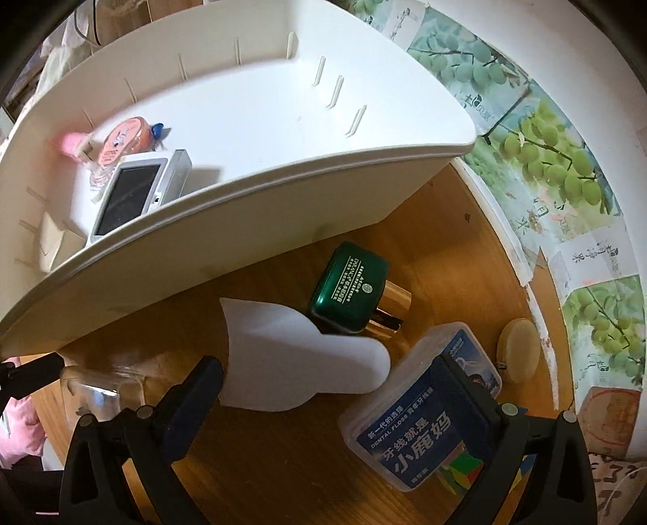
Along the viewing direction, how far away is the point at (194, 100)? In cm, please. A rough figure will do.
About 15 cm.
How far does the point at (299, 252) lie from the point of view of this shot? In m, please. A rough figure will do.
Maybe 0.14 m.
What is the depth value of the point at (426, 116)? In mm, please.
I'd estimate 96 mm.
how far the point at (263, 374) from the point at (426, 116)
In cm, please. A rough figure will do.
Close to 15 cm.
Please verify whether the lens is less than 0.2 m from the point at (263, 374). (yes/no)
yes
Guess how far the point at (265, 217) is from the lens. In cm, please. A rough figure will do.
Roughly 8 cm.
